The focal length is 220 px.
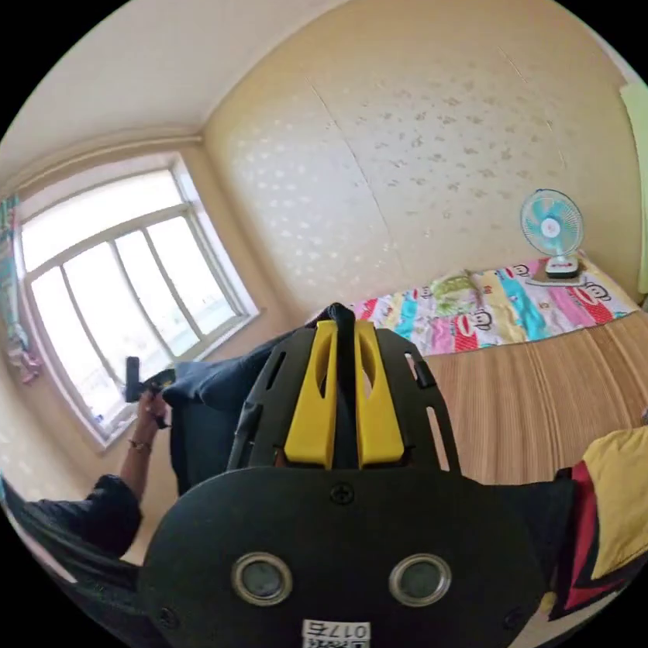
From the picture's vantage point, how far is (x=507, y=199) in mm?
962

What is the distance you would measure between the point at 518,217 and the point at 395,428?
5.658 ft

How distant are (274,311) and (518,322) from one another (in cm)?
213.1

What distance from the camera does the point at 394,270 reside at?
5.364ft

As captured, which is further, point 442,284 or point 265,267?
point 265,267

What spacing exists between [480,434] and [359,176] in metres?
1.697

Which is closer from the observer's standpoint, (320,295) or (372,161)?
(372,161)

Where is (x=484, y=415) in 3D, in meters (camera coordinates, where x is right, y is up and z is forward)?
(0.504, -0.293, 0.533)

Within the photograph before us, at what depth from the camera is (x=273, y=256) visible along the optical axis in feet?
7.059

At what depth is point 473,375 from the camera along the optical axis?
69.0 centimetres

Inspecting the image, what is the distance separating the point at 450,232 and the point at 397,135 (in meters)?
0.789

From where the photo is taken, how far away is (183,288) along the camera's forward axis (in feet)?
6.087

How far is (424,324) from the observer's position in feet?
3.847

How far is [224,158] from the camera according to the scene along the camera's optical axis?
1.789m

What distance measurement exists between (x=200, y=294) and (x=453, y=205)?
231.7cm

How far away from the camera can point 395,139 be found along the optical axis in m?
1.120

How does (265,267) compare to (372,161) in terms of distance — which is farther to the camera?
(265,267)

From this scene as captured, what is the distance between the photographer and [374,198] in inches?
56.16

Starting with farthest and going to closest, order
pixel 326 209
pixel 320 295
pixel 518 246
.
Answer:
pixel 320 295 > pixel 326 209 > pixel 518 246

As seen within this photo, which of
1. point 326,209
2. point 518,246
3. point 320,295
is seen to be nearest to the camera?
point 518,246

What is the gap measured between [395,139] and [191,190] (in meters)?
2.000

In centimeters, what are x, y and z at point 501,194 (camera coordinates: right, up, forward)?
(114.7, 85.7, 96.9)

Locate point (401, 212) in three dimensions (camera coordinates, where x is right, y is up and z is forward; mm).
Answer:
(546, 807, 1390)
